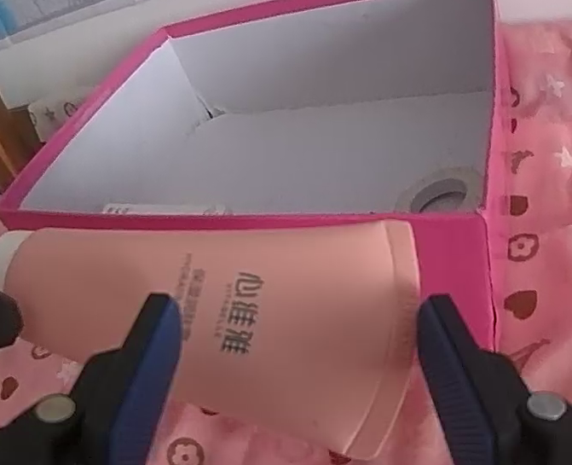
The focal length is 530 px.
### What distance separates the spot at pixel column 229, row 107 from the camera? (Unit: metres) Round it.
Somewhere near 0.49 metres.

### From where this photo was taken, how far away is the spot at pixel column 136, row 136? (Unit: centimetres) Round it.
42 centimetres or so.

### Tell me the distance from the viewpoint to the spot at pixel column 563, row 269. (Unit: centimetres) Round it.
Roughly 25 centimetres from the viewpoint.

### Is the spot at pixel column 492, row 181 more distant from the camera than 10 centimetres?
Yes

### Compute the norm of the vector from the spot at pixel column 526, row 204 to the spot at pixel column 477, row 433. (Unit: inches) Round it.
About 10 inches, straight-line.

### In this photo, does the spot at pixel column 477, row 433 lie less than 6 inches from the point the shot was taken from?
Yes

